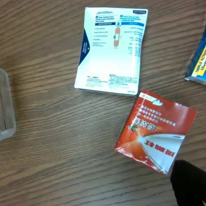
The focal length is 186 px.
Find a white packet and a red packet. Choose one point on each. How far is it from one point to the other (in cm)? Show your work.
White packet: at (114, 50), depth ≈ 23.5 cm
Red packet: at (157, 131), depth ≈ 22.9 cm
Gap in the image plane ≈ 11.4 cm
Depth gap = 23.5 - 22.9 = 0.6 cm
Total distance = sqrt(gap in the image plane^2 + depth gap^2) = sqrt(11.4^2 + 0.6^2) = 11.4 cm
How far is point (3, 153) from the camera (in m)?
0.308
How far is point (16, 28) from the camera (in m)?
0.308
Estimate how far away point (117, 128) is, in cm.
27.0
